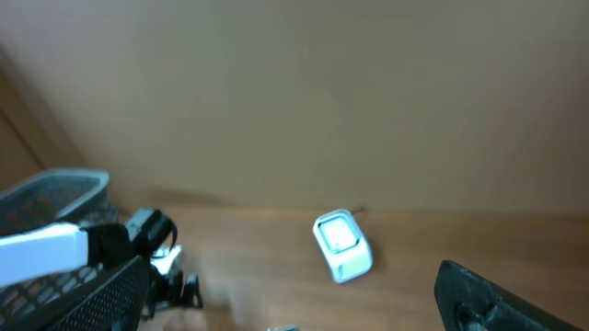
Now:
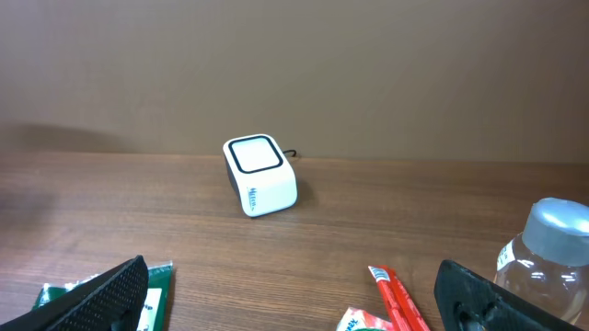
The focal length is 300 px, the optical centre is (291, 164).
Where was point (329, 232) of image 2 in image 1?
[398, 298]
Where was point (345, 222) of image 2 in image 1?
[409, 288]
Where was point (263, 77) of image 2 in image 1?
[334, 158]
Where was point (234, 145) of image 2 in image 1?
[321, 226]
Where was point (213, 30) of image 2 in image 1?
[292, 128]
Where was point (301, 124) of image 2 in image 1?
[366, 189]
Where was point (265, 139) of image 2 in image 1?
[343, 218]
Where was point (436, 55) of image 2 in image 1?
[481, 141]
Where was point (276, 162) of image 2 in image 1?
[354, 241]
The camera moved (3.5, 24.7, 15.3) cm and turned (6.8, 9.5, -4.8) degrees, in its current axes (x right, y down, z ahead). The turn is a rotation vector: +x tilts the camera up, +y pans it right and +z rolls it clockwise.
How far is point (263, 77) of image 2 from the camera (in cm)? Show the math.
In image 1: (334, 158)
Lens distortion: small
Corrected for the turn = (334, 158) rotated by (-6.8, -9.5, 4.8) degrees = (283, 195)
Parallax in y = 195 − 77 = 118 px
Pixels from centre = 195 − 164 = 31 px
Depth = (focal length × move down − pixels from centre × move ahead) ÷ parallax = (300 × 24.7 − 31 × 15.3) ÷ 118 = (7410 − 474.3) ÷ 118 = 6935.7 ÷ 118 = 58.8 cm
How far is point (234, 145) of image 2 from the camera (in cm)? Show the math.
In image 1: (321, 226)
Lens distortion: small
Corrected for the turn = (321, 226) rotated by (-6.8, -9.5, 4.8) degrees = (264, 264)
Parallax in y = 264 − 145 = 119 px
Pixels from centre = 264 − 164 = 100 px
Depth = (focal length × move down − pixels from centre × move ahead) ÷ parallax = (300 × 24.7 − 100 × 15.3) ÷ 119 = (7410 − 1530) ÷ 119 = 5880 ÷ 119 = 49.4 cm
